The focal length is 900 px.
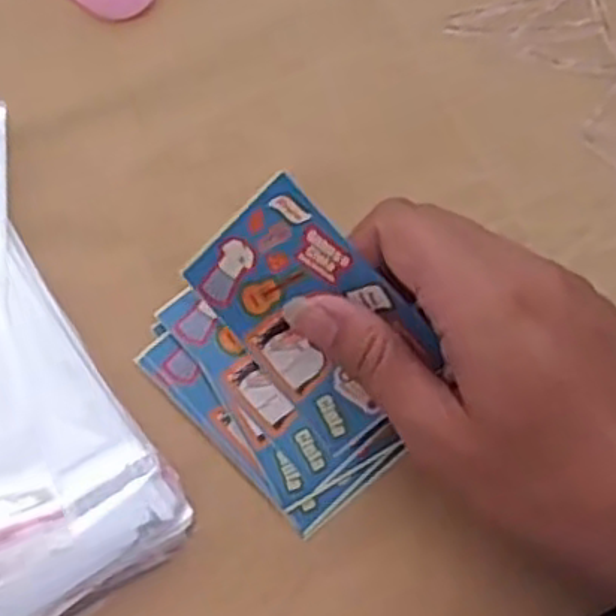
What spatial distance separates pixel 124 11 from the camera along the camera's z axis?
38.5 cm

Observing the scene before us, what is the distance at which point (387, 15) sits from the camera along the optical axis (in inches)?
15.55

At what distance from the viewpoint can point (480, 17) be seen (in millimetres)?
399

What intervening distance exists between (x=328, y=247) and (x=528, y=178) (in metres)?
0.11

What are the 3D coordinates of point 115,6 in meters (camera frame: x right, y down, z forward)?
(-0.083, -0.130, 0.384)

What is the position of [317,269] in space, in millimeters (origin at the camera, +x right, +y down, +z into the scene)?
(3, -14, 321)

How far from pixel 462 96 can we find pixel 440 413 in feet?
0.52

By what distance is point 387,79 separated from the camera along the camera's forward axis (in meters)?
0.39

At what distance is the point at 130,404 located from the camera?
1.094 ft

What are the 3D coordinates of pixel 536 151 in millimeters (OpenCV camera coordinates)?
(95, -65, 381)

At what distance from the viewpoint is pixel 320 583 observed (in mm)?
321

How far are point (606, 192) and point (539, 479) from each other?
0.503ft

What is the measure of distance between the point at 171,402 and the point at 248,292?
51 millimetres

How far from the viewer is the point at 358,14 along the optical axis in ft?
1.29

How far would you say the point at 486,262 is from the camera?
0.29 m

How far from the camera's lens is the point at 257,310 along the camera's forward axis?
33.5cm
